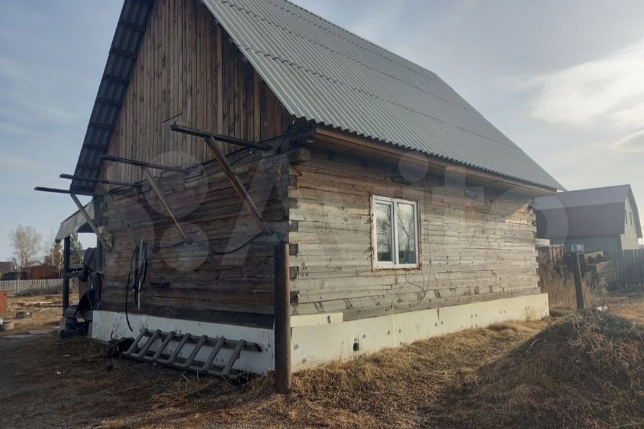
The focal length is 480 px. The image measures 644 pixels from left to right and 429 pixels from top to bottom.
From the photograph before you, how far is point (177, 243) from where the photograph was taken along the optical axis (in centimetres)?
912

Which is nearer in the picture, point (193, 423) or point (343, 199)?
point (193, 423)

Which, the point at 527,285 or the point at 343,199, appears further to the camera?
the point at 527,285

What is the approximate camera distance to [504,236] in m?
11.7

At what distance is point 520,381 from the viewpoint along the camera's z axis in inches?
221

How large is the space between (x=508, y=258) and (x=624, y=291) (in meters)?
13.8

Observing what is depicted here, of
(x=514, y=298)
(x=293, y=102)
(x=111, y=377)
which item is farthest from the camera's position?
(x=514, y=298)

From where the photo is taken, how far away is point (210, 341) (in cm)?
783

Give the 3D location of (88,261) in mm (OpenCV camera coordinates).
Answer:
(-6392, 1278, 13109)

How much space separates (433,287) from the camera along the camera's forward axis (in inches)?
365

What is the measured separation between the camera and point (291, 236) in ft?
22.5

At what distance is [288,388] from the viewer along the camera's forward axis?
6.00m

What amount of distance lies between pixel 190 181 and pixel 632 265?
23070mm

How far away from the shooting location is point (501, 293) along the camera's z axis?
37.0 feet

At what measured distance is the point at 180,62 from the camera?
945 centimetres

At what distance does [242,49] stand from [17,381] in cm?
660

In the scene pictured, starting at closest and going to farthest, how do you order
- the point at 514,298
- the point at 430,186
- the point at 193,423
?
the point at 193,423 < the point at 430,186 < the point at 514,298

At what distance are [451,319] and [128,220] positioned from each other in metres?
7.31

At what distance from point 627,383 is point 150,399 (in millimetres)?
5790

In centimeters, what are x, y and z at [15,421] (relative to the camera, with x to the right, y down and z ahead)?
(-371, 252, 579)

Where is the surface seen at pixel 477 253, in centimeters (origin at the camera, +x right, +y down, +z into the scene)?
(347, 87, 1063)

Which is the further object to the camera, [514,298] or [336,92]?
[514,298]

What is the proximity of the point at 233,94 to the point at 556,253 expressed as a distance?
16.3m
